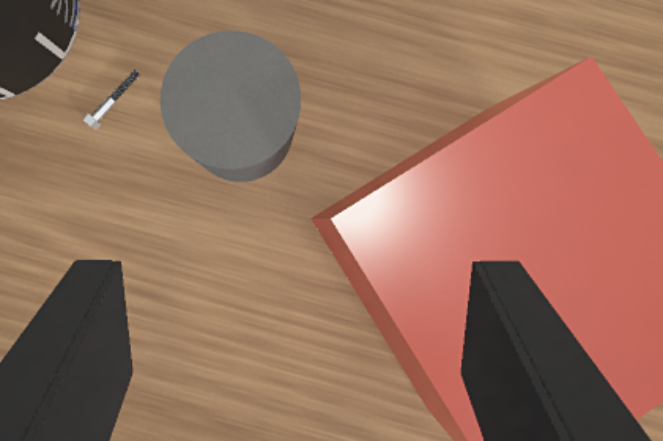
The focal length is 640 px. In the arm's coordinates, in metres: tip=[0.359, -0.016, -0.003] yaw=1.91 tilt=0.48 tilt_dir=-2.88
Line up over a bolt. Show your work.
Bolt: at (109, 101)
Spot straight below the gripper: (283, 269)
Gap right in the image ~ -0.050 m
Gap up in the image ~ 0.048 m
Image right, in the arm's axes = (cos(yaw), sin(yaw)) = (cos(1.91), sin(1.91)) = (-0.333, 0.943)
Image up, in the arm's axes = (-sin(yaw), cos(yaw)) = (-0.943, -0.333)
Move = gap right * image right + gap up * image up = -0.050 * (-0.333, 0.943) + 0.048 * (-0.943, -0.333) = (-0.029, -0.063) m
Goal = tip + move = (0.359, -0.016) + (-0.029, -0.063) = (0.330, -0.079) m
Length of the move = sqrt((-0.029)**2 + (-0.063)**2) = 0.069 m
Lined up to begin with (within 0.02 m)? 0.069 >= 0.02, so no
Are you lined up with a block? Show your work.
Block: at (564, 226)
Spot straight below the gripper: (283, 269)
Gap right in the image ~ 0.053 m
Gap up in the image ~ 0.013 m
Image right, in the arm's axes = (cos(yaw), sin(yaw)) = (cos(1.91), sin(1.91)) = (-0.333, 0.943)
Image up, in the arm's axes = (-sin(yaw), cos(yaw)) = (-0.943, -0.333)
Move = gap right * image right + gap up * image up = 0.053 * (-0.333, 0.943) + 0.013 * (-0.943, -0.333) = (-0.030, 0.046) m
Goal = tip + move = (0.359, -0.016) + (-0.030, 0.046) = (0.329, 0.030) m
Length of the move = sqrt((-0.030)**2 + 0.046**2) = 0.055 m
Lined up (within 0.02 m)? 0.055 >= 0.02, so no
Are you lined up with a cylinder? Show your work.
Cylinder: at (232, 104)
Spot straight below the gripper: (283, 269)
Gap right in the image ~ -0.012 m
Gap up in the image ~ 0.039 m
Image right, in the arm's axes = (cos(yaw), sin(yaw)) = (cos(1.91), sin(1.91)) = (-0.333, 0.943)
Image up, in the arm's axes = (-sin(yaw), cos(yaw)) = (-0.943, -0.333)
Move = gap right * image right + gap up * image up = -0.012 * (-0.333, 0.943) + 0.039 * (-0.943, -0.333) = (-0.033, -0.024) m
Goal = tip + move = (0.359, -0.016) + (-0.033, -0.024) = (0.326, -0.040) m
Length of the move = sqrt((-0.033)**2 + (-0.024)**2) = 0.041 m
Lined up (within 0.02 m)? 0.041 >= 0.02, so no
